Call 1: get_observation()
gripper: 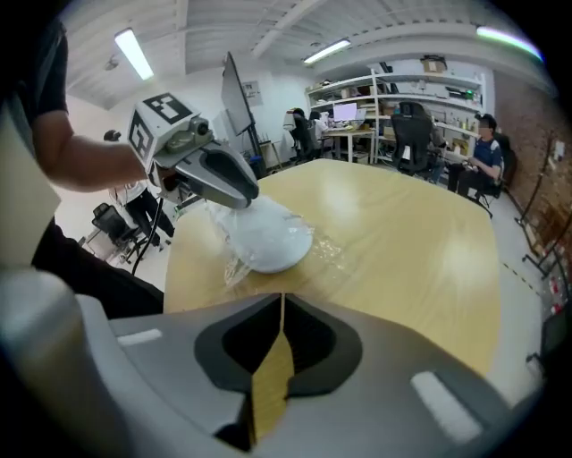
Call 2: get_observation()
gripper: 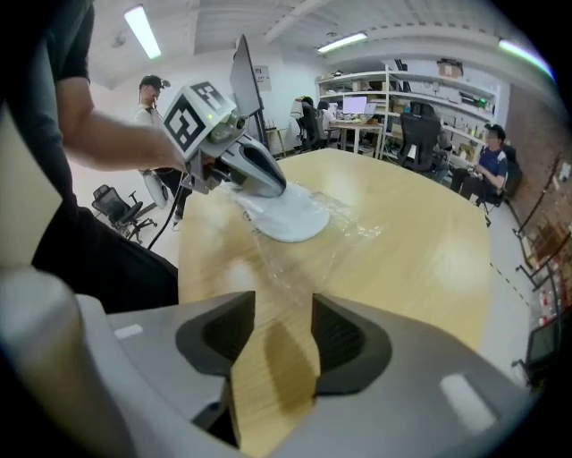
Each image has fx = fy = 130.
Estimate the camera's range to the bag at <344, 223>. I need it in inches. around 7.6 inches
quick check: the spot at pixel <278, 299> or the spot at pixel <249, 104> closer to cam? the spot at pixel <278, 299>
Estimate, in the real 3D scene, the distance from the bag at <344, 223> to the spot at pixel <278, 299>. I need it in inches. around 5.6 inches
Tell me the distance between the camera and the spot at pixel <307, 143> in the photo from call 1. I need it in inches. around 78.3 inches
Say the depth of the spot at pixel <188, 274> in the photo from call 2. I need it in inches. around 6.2 inches
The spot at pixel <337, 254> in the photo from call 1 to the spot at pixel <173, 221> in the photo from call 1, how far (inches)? around 119.4 inches
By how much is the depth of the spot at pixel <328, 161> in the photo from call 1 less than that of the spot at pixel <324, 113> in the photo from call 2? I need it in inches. 52.7 inches
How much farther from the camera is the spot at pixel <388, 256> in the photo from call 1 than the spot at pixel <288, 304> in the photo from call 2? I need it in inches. 0.9 inches
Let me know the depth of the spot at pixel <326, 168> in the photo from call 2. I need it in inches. around 14.3 inches
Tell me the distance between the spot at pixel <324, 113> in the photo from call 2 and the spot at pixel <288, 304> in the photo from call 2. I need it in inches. around 106.1 inches
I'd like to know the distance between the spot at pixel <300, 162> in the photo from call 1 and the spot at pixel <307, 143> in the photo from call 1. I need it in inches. around 51.9 inches
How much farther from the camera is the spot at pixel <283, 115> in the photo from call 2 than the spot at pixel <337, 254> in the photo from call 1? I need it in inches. 95.3 inches
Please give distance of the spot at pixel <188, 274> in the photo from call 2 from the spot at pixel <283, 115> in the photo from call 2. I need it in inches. around 140.1 inches
